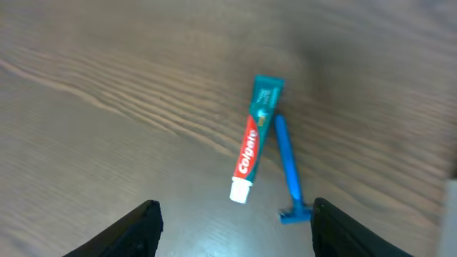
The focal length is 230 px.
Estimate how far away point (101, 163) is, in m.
0.289
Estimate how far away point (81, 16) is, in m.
0.350
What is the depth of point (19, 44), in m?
0.356
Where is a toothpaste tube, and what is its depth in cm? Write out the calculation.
Pixel: (268, 85)
Opposite edges: (238, 202), (270, 77)
Size in pixels = √((270 - 238)² + (202 - 77)²) = 129 px
Actual size ≈ 14.6 cm
Depth = focal length × actual size / size in pixels = 230 × 14.6 / 129 = 26.0 cm
